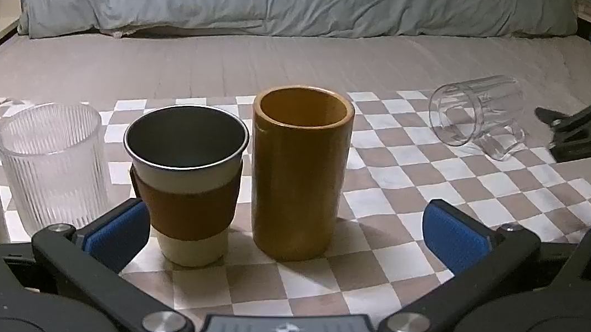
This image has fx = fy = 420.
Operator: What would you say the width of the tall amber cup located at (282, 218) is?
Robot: The tall amber cup located at (282, 218): about 6.4 cm.
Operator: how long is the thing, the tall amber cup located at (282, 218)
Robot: It's 13.3 cm long.
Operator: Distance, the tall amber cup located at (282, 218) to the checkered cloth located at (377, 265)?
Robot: They're about 8.8 cm apart.
